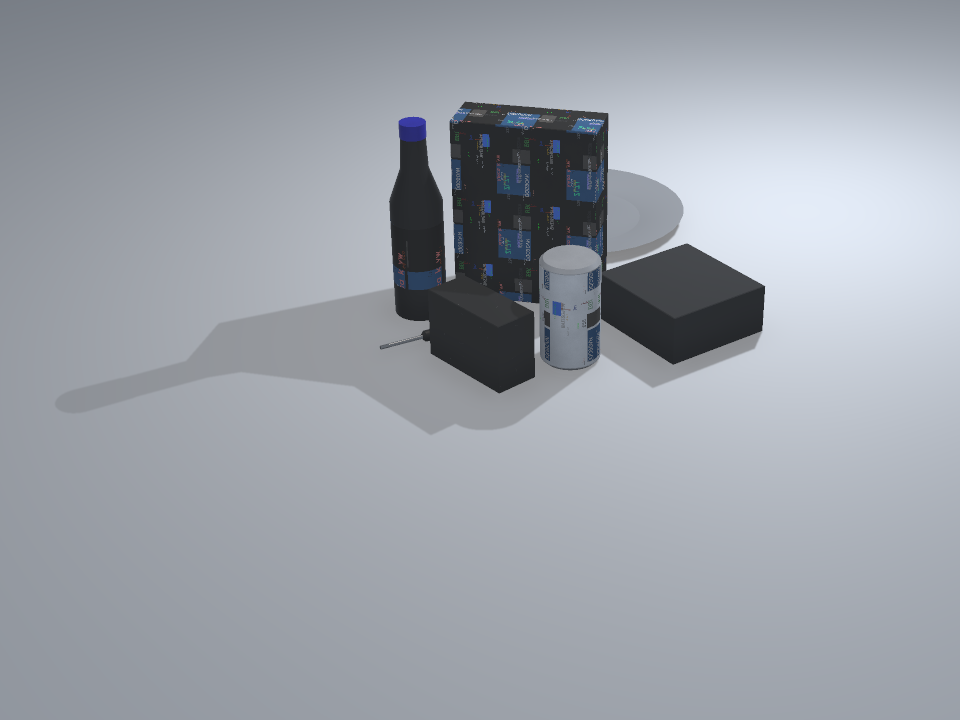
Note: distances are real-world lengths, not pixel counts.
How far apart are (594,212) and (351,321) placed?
0.304 m

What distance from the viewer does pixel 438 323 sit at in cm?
183.0

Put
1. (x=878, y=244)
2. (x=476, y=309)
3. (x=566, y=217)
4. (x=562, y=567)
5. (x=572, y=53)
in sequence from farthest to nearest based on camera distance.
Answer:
(x=572, y=53) > (x=878, y=244) > (x=566, y=217) > (x=476, y=309) > (x=562, y=567)

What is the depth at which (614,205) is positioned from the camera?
217.9 centimetres

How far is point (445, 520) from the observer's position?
158.9 centimetres

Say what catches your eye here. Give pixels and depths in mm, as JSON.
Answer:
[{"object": "bottle", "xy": [416, 225], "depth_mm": 1870}]

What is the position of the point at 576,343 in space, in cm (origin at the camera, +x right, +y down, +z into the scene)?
(10.3, -1.8, 180.4)

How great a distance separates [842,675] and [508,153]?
2.431 feet

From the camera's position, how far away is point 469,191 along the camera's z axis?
191.2 centimetres

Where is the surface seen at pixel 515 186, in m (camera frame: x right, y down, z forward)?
(0.040, -0.194, 1.893)

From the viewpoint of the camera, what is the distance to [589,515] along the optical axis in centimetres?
159.0

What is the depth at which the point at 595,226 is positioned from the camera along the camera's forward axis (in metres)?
1.889

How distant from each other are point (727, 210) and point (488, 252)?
385 mm

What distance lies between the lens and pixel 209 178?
2.299 metres

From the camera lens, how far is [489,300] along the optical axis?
5.894 feet

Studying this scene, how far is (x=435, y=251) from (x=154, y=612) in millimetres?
587

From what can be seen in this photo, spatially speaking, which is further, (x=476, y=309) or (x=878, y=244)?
(x=878, y=244)

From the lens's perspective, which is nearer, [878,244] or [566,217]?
[566,217]
